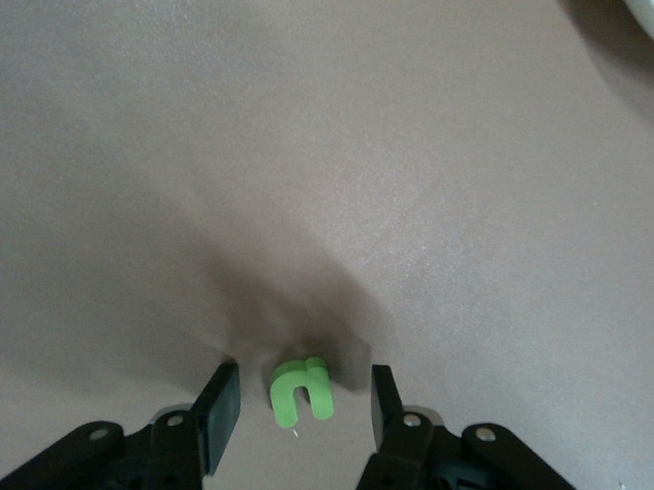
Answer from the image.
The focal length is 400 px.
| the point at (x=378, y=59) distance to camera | 0.13 m |
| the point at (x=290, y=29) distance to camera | 0.13 m |
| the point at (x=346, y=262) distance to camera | 0.15 m |
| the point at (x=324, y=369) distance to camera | 0.15 m |
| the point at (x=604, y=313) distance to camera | 0.17 m |
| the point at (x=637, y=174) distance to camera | 0.16 m |
